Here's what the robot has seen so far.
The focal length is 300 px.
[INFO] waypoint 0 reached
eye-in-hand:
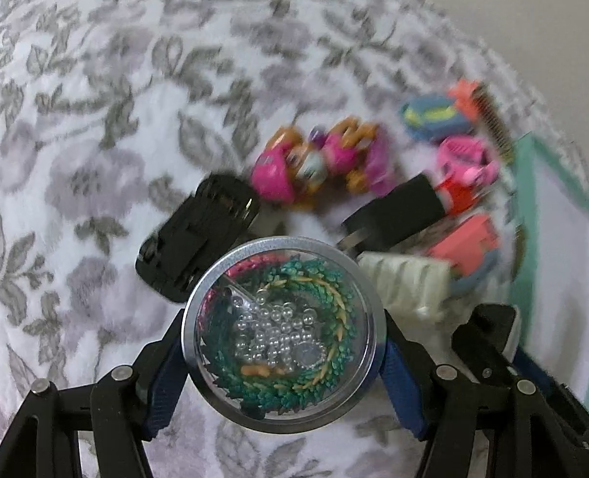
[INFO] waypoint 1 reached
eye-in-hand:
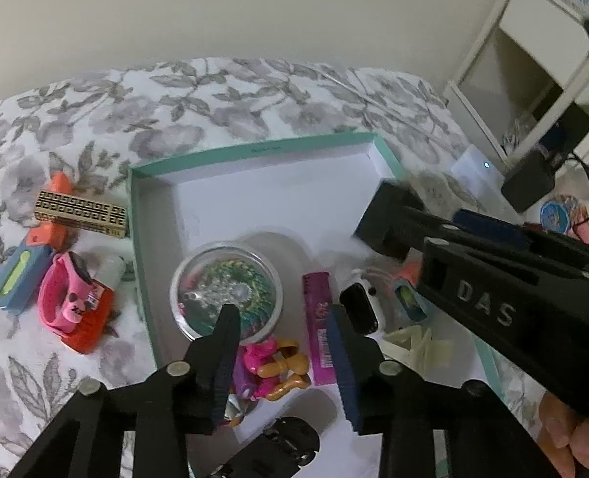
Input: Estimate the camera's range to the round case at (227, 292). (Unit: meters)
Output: Its depth is about 0.176 m.
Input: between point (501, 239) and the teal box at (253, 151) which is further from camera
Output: The teal box at (253, 151), by depth.
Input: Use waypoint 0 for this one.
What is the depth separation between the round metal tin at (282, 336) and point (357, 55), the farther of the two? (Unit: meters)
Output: Roughly 0.128 m.
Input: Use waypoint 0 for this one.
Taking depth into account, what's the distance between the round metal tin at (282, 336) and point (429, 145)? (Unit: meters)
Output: Estimated: 0.201 m.
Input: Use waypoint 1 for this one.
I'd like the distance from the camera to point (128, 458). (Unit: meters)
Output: Roughly 0.134 m from the viewpoint.
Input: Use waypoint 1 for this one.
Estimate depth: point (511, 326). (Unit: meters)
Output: Close to 0.059 m.
